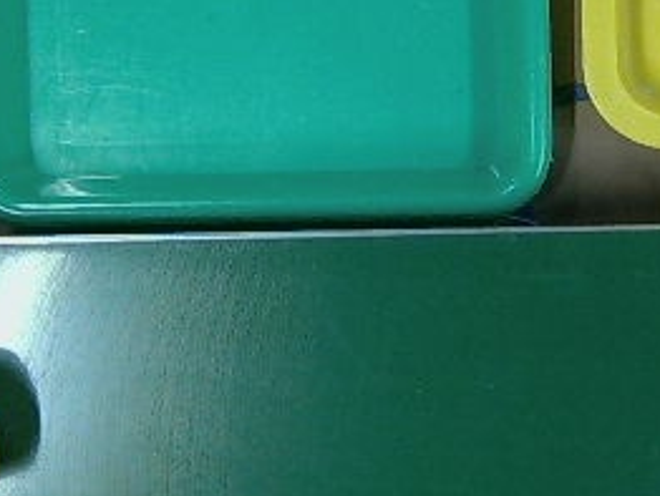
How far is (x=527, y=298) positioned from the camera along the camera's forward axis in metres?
0.452

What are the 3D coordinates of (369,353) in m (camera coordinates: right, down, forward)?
(0.015, 0.041, 0.461)

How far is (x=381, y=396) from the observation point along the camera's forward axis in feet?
1.514

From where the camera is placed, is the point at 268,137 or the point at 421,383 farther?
the point at 268,137

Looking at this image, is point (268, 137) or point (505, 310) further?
point (268, 137)

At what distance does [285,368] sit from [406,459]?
59 millimetres

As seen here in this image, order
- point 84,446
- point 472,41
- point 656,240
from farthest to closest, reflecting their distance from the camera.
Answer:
point 472,41 > point 84,446 > point 656,240

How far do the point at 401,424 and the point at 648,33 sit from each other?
0.201 m

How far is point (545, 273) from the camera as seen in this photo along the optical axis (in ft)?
1.478

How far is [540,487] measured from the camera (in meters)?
0.458

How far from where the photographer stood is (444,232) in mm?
453

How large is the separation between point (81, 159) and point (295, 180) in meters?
0.097

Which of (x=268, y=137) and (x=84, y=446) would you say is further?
(x=268, y=137)

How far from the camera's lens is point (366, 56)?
1.692ft

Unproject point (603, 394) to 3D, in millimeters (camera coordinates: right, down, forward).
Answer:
(106, 57, 452)

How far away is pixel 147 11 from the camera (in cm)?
52.4

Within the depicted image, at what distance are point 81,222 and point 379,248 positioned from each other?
0.139 metres

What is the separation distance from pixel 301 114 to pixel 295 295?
9.8 cm

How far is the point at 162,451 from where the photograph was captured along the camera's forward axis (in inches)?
18.62

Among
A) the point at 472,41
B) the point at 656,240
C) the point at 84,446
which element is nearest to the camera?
the point at 656,240

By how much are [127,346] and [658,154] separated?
24.1 cm

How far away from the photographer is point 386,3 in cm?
51.3

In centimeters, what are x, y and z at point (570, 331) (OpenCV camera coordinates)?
(9.3, 3.2, 45.2)
